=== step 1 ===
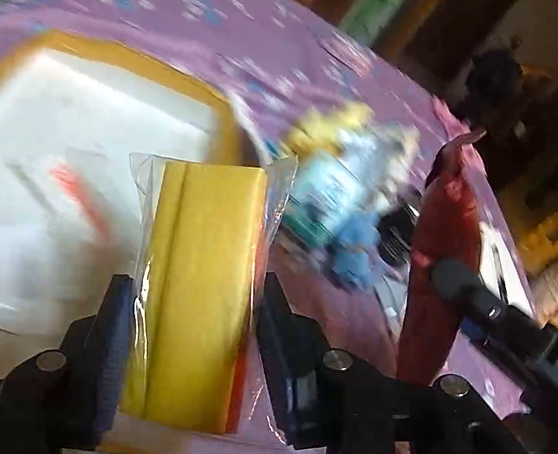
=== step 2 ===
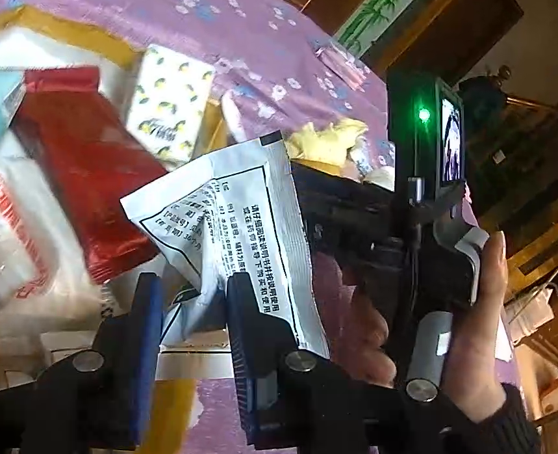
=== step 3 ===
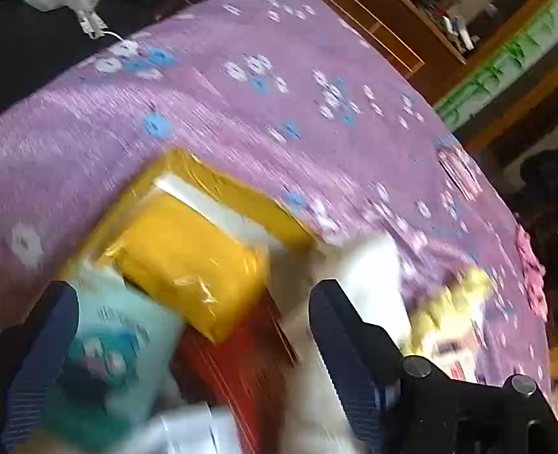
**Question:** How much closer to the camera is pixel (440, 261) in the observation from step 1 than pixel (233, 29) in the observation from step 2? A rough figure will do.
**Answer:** 30 centimeters.

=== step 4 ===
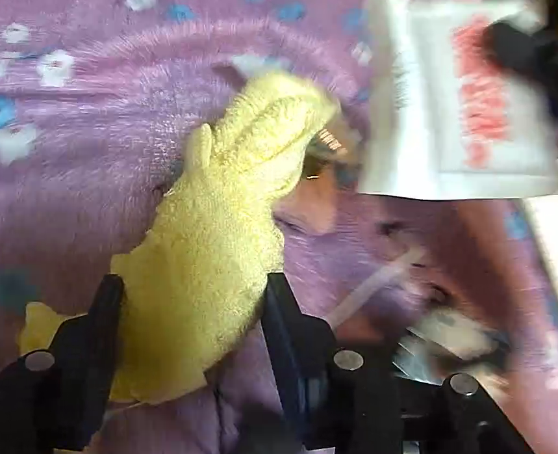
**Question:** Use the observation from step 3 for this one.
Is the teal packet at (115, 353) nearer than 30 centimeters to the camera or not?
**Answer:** Yes.

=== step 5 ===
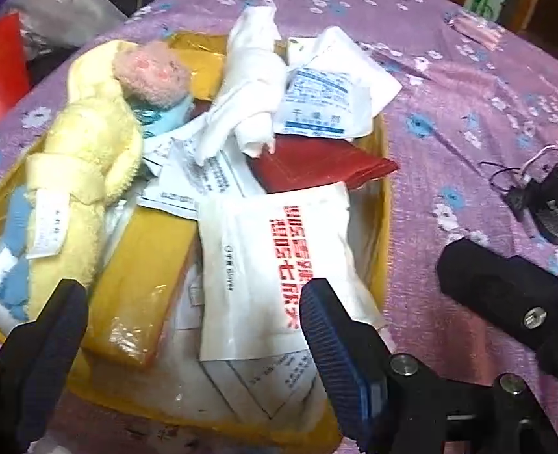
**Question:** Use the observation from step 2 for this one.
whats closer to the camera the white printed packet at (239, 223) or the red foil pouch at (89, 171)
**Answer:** The white printed packet.

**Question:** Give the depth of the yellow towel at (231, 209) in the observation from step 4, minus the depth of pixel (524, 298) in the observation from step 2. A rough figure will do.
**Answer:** -204 centimeters.

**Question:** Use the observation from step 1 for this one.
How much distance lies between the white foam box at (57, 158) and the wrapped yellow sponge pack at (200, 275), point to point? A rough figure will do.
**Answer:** 19 centimeters.

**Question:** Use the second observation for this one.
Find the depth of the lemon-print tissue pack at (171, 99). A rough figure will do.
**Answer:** 25 centimeters.

